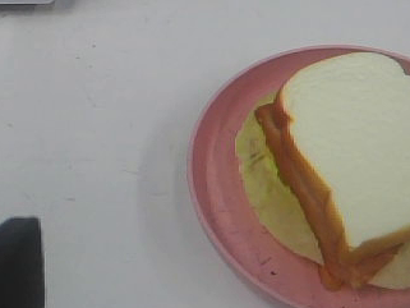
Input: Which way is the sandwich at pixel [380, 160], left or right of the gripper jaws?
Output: It's right for the sandwich at pixel [380, 160].
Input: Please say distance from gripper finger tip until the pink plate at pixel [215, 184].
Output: 29.5 centimetres away.
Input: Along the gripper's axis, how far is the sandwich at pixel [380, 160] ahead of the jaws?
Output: 23.3 centimetres forward.
